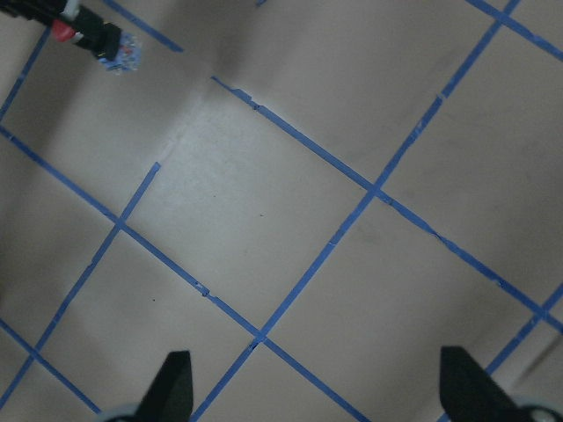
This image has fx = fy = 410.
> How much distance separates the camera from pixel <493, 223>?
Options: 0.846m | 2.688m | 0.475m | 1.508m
0.475m
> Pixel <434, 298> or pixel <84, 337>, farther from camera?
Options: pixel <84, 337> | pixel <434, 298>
pixel <84, 337>
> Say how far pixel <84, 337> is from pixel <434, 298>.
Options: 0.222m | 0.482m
0.482m
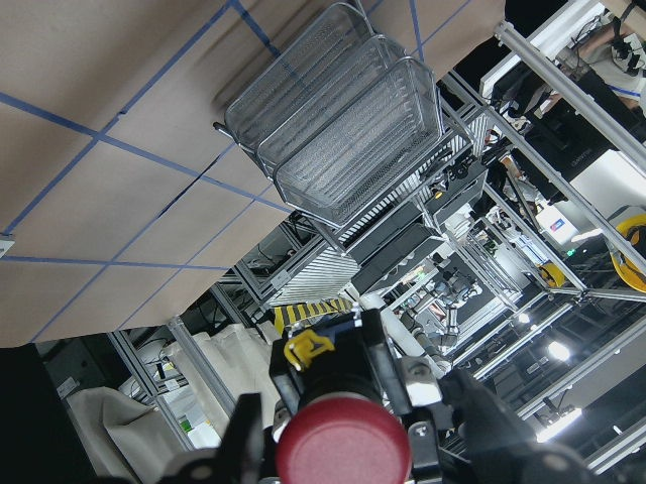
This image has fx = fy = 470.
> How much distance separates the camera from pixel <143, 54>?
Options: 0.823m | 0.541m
0.541m
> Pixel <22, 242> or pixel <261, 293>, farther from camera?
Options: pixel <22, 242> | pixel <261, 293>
pixel <261, 293>
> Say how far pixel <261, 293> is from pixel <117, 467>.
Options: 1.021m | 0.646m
1.021m
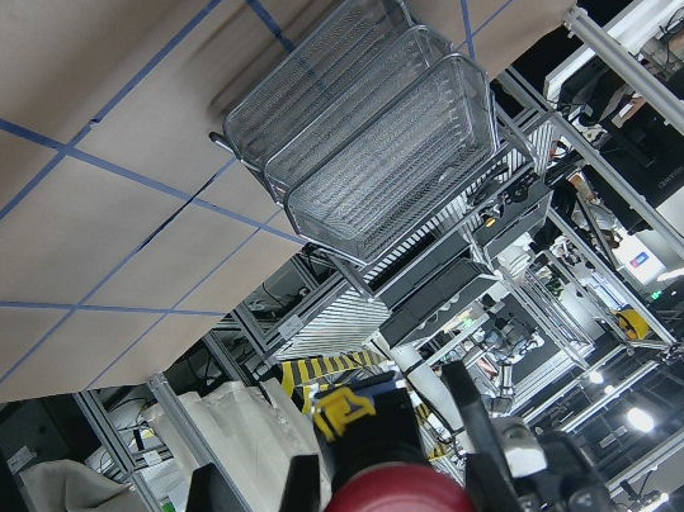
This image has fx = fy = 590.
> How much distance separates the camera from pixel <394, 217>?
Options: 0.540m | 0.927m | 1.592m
0.927m
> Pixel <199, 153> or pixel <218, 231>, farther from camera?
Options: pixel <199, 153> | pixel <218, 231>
pixel <218, 231>
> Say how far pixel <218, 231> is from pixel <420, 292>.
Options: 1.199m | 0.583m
1.199m
